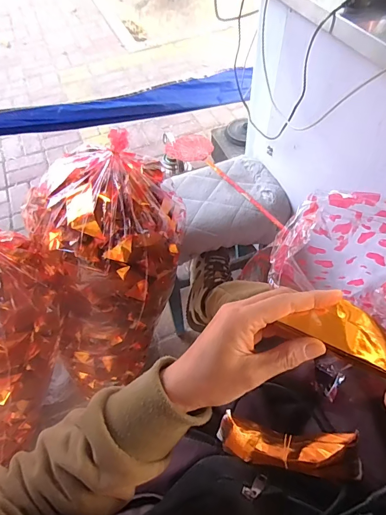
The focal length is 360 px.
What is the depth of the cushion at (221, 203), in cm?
91.8
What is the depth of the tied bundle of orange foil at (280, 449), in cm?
39.6
